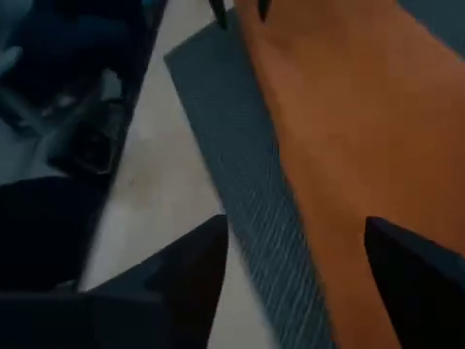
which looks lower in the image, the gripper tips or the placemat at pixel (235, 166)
the gripper tips
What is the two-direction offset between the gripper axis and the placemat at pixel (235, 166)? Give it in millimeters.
left: 35 millimeters, down: 27 millimeters
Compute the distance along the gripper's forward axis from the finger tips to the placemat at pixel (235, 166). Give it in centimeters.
about 14.7 centimeters
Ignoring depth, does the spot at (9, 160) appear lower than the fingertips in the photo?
no
